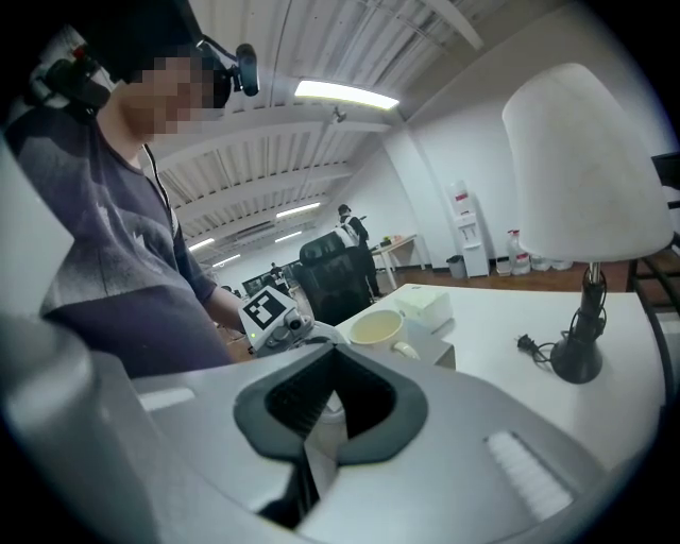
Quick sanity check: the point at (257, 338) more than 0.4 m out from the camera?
Nope.
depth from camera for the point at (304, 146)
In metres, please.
About 2.443 m.
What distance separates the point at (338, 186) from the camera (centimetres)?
About 434.7 cm.
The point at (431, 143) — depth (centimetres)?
About 188.9 cm.
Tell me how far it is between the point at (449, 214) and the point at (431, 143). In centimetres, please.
About 113.3 cm.
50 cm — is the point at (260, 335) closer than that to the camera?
Yep.
